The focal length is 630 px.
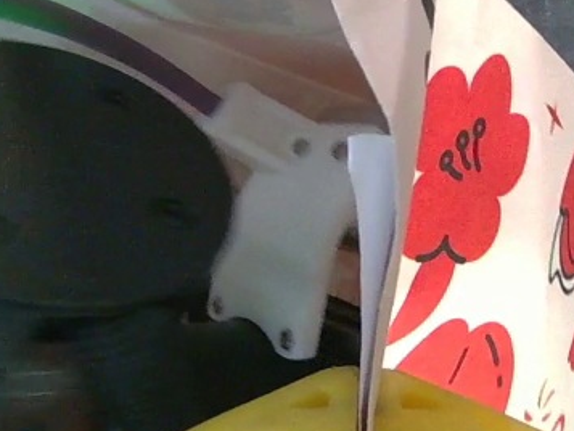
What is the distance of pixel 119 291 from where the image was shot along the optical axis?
0.291ft

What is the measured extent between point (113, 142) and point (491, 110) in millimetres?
71

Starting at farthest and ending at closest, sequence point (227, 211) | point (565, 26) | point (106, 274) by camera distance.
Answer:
point (565, 26) → point (227, 211) → point (106, 274)

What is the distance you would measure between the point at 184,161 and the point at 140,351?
3.2cm

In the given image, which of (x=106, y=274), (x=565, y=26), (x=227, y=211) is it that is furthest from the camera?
(x=565, y=26)

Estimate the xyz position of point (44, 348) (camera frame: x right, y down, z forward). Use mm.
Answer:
(-32, 17, 90)

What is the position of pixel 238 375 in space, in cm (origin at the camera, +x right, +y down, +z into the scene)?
(-0.8, 2.9, 11.8)

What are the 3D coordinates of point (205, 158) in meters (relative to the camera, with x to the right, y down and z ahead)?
(-0.014, -0.010, 0.114)

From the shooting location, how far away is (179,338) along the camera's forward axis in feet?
0.35

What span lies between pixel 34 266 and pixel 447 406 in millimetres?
55

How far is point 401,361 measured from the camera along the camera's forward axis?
113 mm

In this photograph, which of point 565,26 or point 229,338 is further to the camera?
point 565,26

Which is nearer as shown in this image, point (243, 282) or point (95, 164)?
point (95, 164)

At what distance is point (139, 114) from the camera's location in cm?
11.2

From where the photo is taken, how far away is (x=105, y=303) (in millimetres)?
87

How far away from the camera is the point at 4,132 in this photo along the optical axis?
96 millimetres

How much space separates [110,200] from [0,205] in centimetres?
1.5

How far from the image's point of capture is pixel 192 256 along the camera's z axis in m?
0.10

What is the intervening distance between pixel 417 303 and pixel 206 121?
0.172 feet

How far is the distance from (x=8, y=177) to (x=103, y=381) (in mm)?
32

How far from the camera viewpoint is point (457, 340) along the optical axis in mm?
127

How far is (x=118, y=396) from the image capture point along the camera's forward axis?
101mm

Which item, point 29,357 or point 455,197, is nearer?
point 29,357
